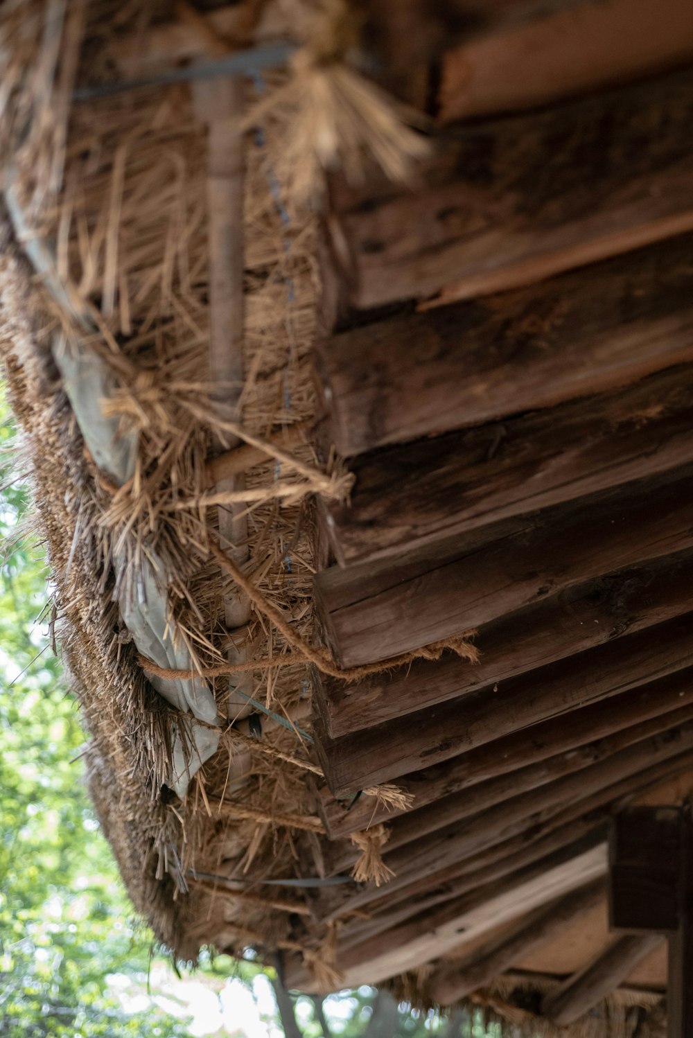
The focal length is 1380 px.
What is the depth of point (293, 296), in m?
1.814
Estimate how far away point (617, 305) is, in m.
1.815
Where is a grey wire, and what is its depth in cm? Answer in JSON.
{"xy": [197, 72], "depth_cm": 159.7}
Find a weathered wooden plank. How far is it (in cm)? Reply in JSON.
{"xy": [459, 919], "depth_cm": 319.0}
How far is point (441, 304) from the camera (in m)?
1.793
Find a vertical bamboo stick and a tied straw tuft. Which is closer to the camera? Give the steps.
Vertical bamboo stick: pixel (229, 296), depth ~ 177.1 cm
Tied straw tuft: pixel (371, 856), depth ~ 242.4 cm
Comparison: 177.1 < 242.4
Answer: vertical bamboo stick
